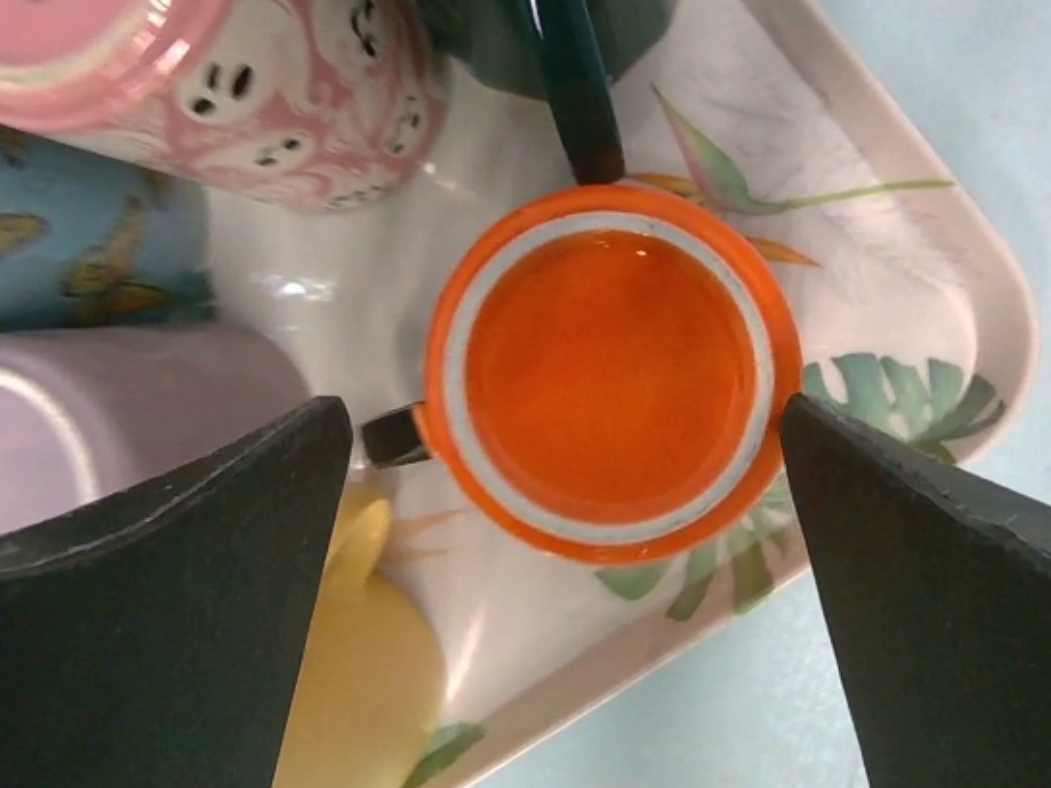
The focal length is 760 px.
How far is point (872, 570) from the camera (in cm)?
10.8
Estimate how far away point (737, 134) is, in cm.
23.7
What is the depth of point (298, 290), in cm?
26.2
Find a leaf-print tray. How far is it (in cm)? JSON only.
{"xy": [750, 112], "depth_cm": 23.6}
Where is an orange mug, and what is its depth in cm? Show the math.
Pixel: (613, 364)
Edges: (525, 539), (695, 205)
Size in the image = √((695 − 525)² + (539 − 205)²) = 375 px
Physical size ≈ 7.9 cm
Distance from the camera = focal length × physical size ÷ size in the image = 760 × 7.9 ÷ 375 = 16.0 cm
